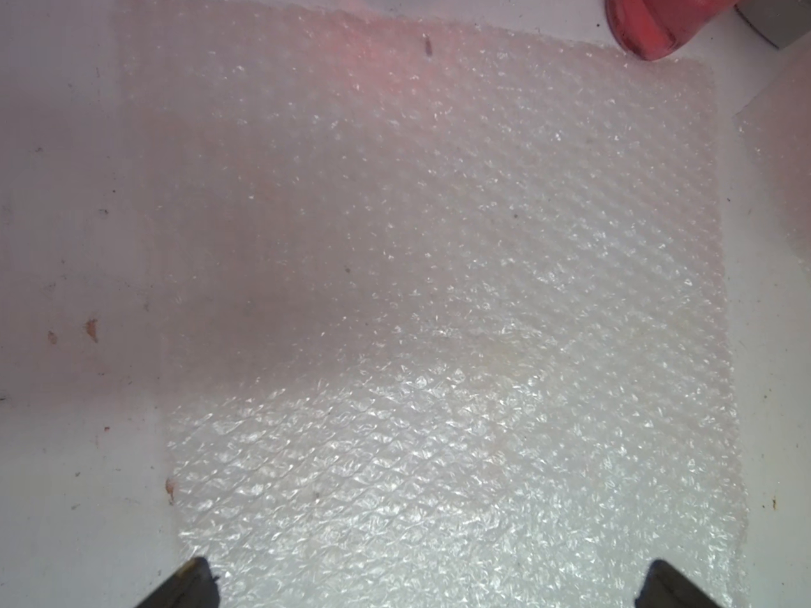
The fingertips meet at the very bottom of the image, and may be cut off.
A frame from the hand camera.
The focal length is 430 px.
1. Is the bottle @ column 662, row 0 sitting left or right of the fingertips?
Easy: right.
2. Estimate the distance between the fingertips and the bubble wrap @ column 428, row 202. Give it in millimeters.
roughly 152mm
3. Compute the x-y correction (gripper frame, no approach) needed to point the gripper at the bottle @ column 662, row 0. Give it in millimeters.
Move the gripper 126mm to the right and 135mm up.
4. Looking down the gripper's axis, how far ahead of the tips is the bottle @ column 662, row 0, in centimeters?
Roughly 20.9cm ahead of the tips.
